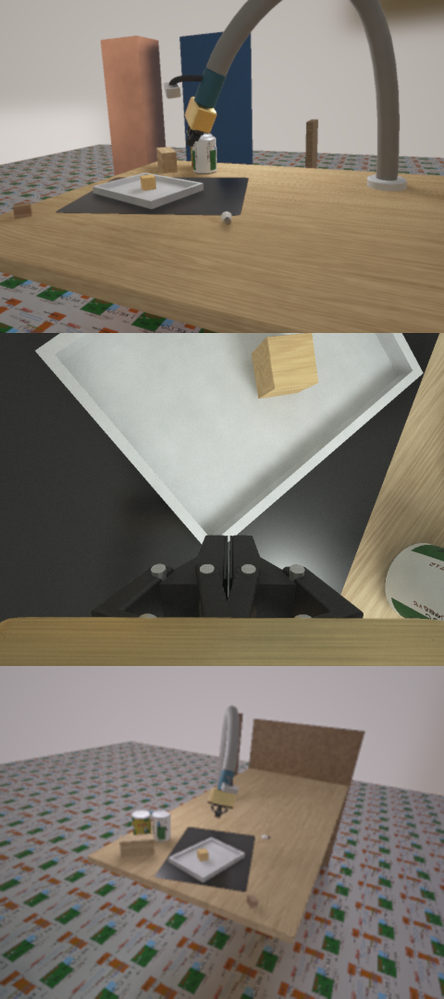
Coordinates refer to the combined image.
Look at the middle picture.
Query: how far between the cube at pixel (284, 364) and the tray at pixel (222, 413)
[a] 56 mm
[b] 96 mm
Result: a
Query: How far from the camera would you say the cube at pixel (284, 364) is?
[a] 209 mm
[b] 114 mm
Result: a
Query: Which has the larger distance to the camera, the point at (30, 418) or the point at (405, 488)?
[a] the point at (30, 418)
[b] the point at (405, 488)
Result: b
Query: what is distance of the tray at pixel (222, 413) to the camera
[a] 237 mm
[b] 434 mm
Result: a
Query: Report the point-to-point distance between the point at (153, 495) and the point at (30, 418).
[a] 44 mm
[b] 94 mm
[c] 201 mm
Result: b
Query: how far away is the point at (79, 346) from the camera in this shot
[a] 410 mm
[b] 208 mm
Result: b
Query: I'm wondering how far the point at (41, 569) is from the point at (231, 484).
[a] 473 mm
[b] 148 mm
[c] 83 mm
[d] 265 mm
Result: b
